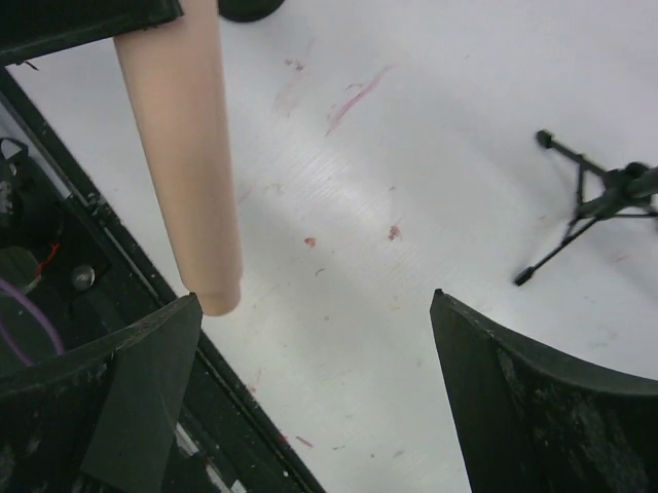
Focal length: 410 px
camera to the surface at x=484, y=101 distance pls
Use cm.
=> approx. 44.5 cm
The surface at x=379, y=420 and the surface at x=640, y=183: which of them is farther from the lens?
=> the surface at x=379, y=420
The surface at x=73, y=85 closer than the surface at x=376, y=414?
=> no
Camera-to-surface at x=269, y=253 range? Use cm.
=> approx. 45.7 cm
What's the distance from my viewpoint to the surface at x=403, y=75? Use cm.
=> approx. 46.1 cm
